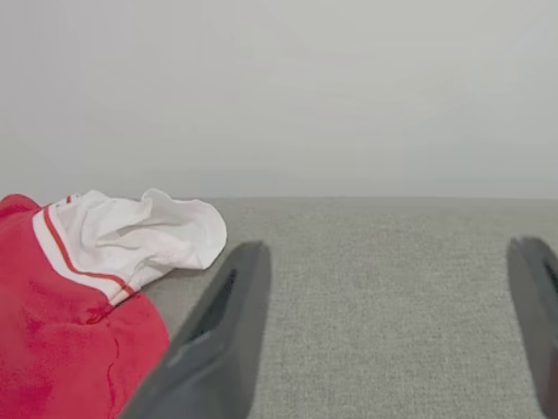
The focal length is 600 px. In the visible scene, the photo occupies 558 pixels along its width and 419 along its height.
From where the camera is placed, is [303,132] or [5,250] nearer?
[5,250]

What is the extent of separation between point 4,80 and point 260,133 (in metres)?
0.253

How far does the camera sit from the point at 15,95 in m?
0.633

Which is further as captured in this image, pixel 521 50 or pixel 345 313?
pixel 521 50

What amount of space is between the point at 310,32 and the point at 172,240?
275 millimetres

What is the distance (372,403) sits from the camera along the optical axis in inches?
11.21

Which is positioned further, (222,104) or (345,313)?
(222,104)

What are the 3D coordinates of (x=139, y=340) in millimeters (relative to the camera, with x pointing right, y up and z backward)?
(-70, -67, -328)

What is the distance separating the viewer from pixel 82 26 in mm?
592

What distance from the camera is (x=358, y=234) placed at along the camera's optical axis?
1.400 ft

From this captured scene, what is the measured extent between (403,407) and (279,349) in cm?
7.6

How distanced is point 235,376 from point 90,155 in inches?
23.98

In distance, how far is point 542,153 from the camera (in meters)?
0.612

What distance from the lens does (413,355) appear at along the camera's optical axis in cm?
30.8

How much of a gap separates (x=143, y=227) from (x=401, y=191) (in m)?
0.315

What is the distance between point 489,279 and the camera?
1.173ft

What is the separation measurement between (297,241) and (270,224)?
0.036 meters

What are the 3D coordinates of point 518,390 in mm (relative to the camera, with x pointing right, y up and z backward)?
(116, -89, -278)

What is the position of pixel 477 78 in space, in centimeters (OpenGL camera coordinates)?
(20.3, 13.5, -58.1)

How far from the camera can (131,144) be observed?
646 millimetres

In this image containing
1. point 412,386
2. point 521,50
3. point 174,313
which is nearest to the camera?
point 412,386

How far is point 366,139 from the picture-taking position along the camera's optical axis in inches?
24.43

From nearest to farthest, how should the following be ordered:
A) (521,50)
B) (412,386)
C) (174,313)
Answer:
(412,386), (174,313), (521,50)
